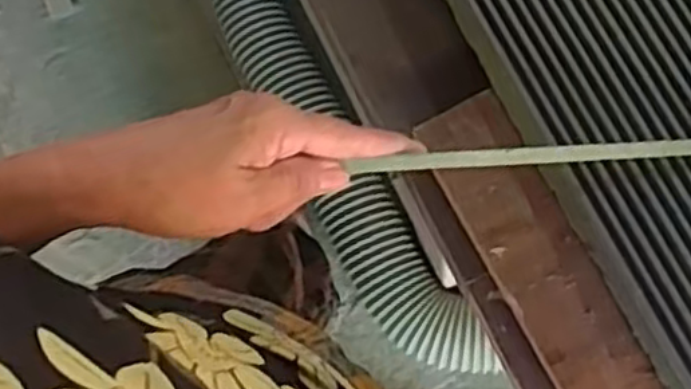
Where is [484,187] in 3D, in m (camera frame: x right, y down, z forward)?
(0.075, -0.004, 0.477)

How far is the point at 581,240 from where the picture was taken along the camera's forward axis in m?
0.463

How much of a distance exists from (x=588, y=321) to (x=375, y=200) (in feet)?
2.731

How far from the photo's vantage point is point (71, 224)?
37.6 cm

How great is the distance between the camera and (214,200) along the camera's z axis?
1.245ft

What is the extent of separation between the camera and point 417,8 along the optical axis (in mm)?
516

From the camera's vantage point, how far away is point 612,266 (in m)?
0.457

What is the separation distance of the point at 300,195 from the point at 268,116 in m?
0.044

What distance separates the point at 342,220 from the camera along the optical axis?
1.296 metres

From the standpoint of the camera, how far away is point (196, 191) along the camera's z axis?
37.5 centimetres

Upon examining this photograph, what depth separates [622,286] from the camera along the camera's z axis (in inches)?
17.82

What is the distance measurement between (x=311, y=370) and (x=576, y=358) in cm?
13.6

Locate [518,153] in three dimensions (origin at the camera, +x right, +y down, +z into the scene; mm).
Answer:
(85, -20, 428)

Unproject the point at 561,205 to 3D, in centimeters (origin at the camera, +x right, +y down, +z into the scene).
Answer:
(11.6, 0.6, 46.7)

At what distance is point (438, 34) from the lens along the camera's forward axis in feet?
1.661

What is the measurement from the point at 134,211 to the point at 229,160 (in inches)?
1.72
